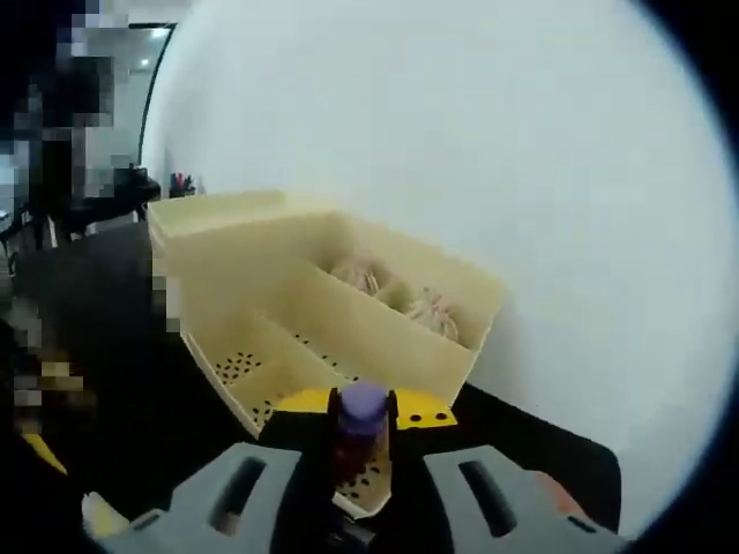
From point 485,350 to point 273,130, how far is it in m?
0.469

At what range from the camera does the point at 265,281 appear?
0.239 meters

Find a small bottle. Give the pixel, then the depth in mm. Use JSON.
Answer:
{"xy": [361, 429], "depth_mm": 99}

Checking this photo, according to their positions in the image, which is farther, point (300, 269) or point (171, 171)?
point (171, 171)

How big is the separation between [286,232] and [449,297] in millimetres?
182

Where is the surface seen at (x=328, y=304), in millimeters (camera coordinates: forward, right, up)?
(233, -37, -27)

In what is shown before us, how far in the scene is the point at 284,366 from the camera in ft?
0.676

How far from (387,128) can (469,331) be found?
0.246 m

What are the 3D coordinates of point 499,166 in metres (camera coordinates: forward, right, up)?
(0.199, 0.131, 0.109)

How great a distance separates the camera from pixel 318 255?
29.1 cm

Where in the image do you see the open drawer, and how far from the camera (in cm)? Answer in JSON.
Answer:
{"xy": [278, 365], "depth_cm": 20.8}

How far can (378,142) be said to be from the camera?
26.2 centimetres

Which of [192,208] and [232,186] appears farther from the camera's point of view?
[232,186]

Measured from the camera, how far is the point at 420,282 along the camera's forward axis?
26.3cm

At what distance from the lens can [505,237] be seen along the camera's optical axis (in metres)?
0.216

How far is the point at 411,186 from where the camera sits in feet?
0.843

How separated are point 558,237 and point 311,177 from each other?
1.065 feet

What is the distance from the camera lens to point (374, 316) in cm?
21.4

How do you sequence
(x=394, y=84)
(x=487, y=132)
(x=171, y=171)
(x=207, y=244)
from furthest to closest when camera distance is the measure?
1. (x=171, y=171)
2. (x=394, y=84)
3. (x=487, y=132)
4. (x=207, y=244)
